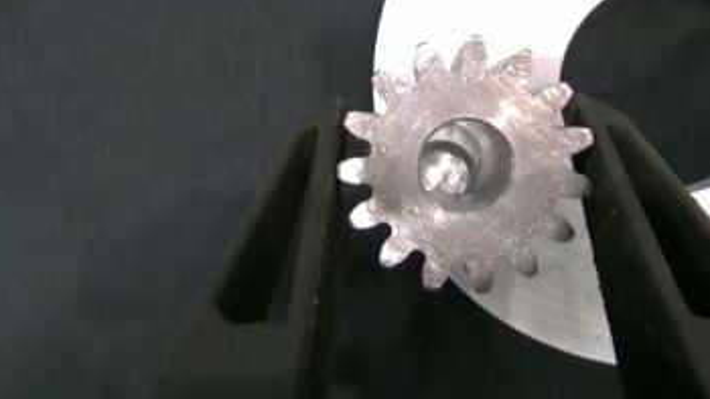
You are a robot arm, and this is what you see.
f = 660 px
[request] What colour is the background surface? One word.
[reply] Black
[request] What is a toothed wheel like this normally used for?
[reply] It meshes with other toothed parts to pass on rotation in a machine.
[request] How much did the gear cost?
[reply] Can't tell from the photo.
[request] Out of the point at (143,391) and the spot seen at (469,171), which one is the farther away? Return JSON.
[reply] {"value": "point at (143,391)"}
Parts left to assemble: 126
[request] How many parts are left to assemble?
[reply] 126 parts
